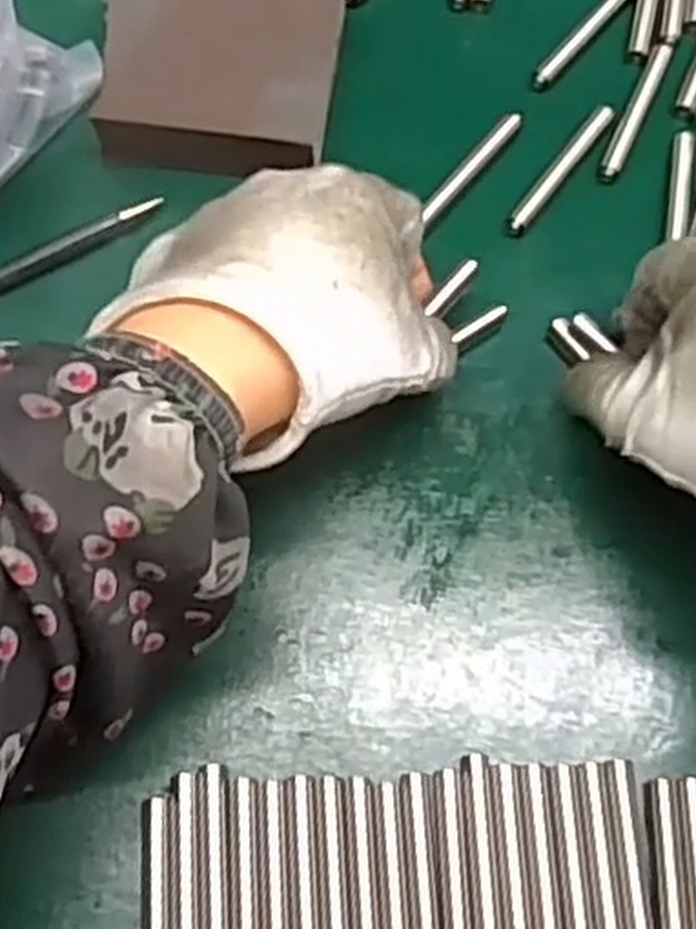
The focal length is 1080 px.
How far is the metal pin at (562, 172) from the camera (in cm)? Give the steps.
Opposite edges: (610, 106), (509, 232)
True size ~ 5.6 cm
Apparent size = sqrt((610 - 509)**2 + (232 - 106)**2) = 161 px
Depth = focal length * true size / apparent size = 1080 * 5.6 / 161 = 37.6 cm
